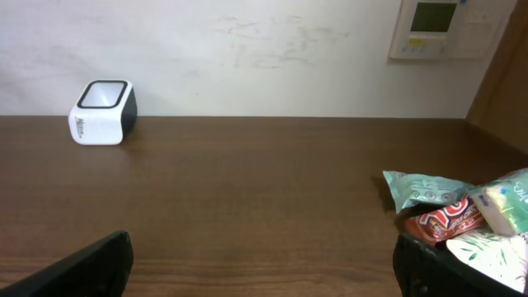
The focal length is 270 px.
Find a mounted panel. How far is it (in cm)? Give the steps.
Location: (435, 29)
Opposite edges: (395, 29), (497, 29)
Apparent span = 497 - 395 = 102 px
Physical span ≈ 22.0 cm
Depth = focal length * physical span / apparent span = 270 * 22.0 / 102 = 58.2 cm
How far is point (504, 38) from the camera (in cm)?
57.0
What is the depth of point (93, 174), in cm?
41.2
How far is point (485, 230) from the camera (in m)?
0.288
